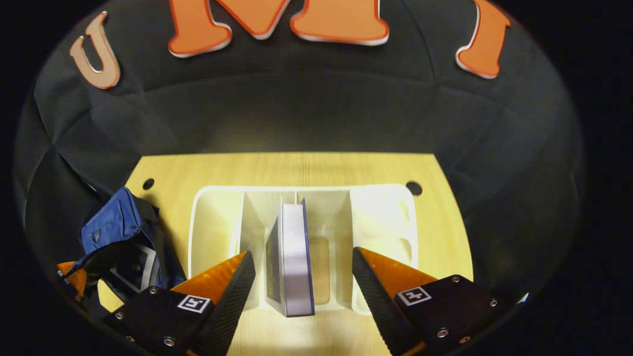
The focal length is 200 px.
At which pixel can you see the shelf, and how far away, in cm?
[209,220], 33.1 cm

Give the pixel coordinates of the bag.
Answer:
(114, 230)

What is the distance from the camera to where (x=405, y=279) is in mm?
89

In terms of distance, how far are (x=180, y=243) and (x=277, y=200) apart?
333mm

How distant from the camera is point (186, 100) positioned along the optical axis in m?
0.317

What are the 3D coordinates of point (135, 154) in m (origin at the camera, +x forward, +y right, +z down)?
(0.506, -0.705, -0.099)

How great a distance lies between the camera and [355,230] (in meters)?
0.260

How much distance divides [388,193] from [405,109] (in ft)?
0.755

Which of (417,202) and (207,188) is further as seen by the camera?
(417,202)

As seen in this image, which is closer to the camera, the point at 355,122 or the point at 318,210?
the point at 318,210

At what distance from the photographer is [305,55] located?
25.6 centimetres

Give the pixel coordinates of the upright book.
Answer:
[294,257]

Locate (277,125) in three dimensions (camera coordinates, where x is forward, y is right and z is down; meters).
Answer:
(0.423, -0.088, -0.137)

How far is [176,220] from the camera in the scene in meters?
0.424

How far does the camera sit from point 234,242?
409 millimetres

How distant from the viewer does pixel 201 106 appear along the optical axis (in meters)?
0.341

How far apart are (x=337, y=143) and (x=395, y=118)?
0.166 m

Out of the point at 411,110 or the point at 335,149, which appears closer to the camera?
the point at 411,110

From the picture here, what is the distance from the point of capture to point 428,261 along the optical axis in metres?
0.399

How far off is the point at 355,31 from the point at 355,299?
0.438 metres
